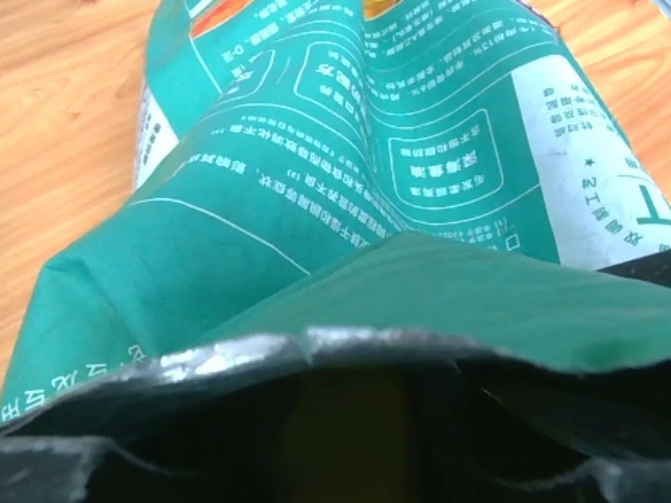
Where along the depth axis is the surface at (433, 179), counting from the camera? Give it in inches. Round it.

6 inches

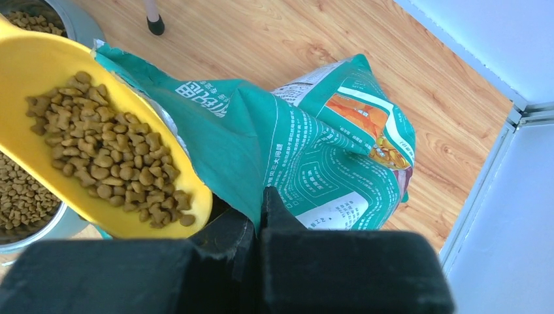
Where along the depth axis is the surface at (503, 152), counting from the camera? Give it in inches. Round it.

21 inches

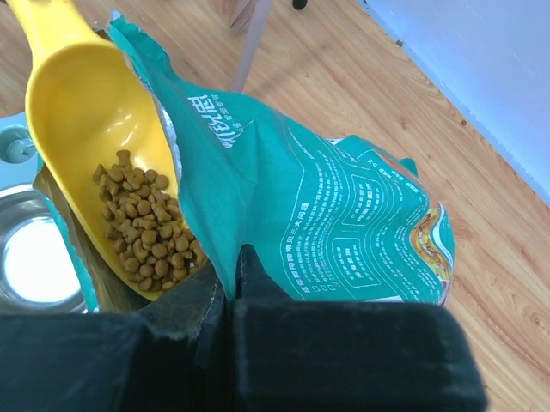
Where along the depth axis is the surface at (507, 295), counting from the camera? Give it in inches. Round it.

20 inches

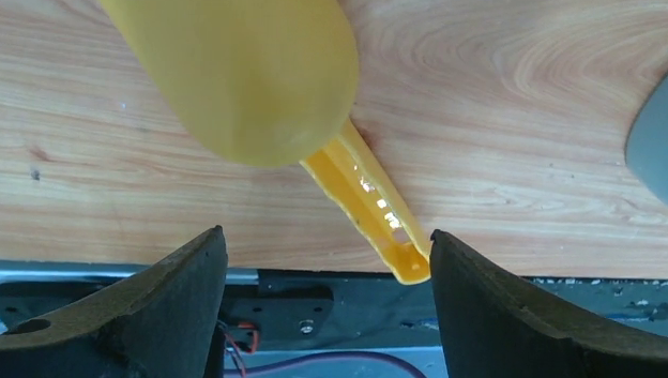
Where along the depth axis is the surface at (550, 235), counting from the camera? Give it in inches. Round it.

11 inches

